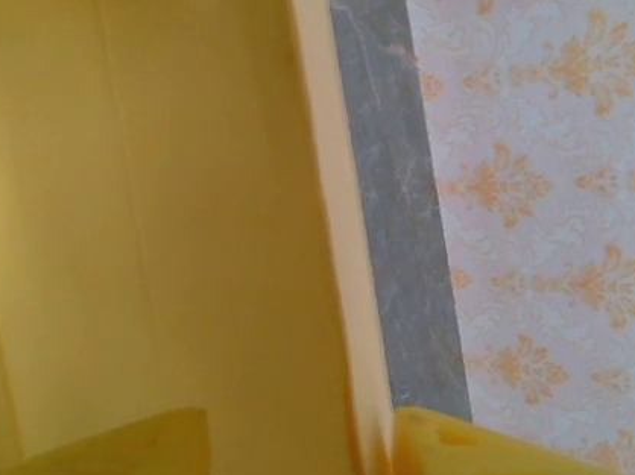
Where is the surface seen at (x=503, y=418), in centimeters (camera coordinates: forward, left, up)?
(47.5, -14.6, -14.1)

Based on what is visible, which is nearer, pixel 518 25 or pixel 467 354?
pixel 518 25

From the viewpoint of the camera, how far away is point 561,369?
1.420 ft

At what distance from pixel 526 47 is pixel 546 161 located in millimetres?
72

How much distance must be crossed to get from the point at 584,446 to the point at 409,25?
331 mm

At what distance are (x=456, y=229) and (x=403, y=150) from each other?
100 mm

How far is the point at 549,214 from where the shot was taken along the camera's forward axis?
0.390 metres

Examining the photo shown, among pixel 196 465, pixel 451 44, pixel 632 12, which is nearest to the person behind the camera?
pixel 196 465

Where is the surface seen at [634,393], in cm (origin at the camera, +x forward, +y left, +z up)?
(41.2, -21.5, -10.6)

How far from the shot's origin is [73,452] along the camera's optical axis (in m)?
0.075

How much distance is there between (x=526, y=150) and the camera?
1.249ft

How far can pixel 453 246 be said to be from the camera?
435 millimetres

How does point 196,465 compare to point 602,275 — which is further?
point 602,275

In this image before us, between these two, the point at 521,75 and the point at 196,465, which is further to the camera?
the point at 521,75

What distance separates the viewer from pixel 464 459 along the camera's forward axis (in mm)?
75

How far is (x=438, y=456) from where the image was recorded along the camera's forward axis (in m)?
0.075

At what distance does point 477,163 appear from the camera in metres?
0.401

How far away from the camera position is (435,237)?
394mm

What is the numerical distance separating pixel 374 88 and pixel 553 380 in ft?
0.849

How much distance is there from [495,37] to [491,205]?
112mm

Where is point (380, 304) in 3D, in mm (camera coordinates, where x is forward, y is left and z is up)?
(334, -35, -37)

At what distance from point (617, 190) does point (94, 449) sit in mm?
360

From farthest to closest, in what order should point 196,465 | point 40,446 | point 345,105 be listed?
point 345,105
point 40,446
point 196,465
